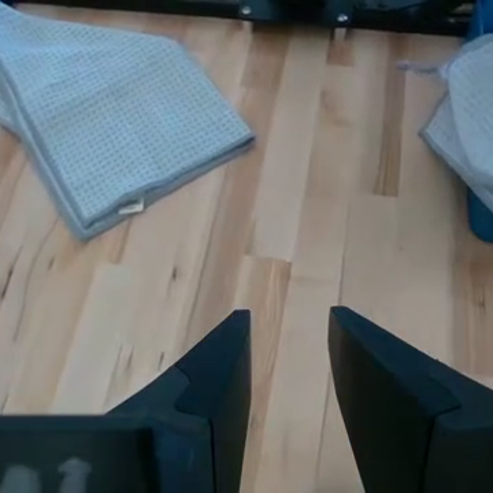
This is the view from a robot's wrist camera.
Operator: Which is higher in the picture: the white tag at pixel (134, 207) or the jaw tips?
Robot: The white tag at pixel (134, 207) is higher in the picture.
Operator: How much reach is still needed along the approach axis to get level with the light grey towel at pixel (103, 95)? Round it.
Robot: Projected onto the approach axis, the distance from the fingertips to the light grey towel at pixel (103, 95) comes to 41 centimeters.
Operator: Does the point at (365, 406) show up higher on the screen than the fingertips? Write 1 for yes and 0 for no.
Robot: 0.
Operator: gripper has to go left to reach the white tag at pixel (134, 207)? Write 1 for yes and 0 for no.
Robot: 1
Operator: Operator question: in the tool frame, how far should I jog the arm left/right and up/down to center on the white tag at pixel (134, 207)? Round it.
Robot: Aligning the claw with the white tag at pixel (134, 207) in the end effector's frame takes 12 centimeters left and 5 centimeters down.
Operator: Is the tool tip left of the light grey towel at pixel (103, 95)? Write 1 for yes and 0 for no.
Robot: 0
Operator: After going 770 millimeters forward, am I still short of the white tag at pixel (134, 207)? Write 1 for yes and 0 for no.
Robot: 0
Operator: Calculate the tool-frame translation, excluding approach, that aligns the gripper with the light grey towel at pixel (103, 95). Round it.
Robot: The alignment correction needed for the light grey towel at pixel (103, 95) in the gripper's frame is 17 centimeters left and 5 centimeters up.
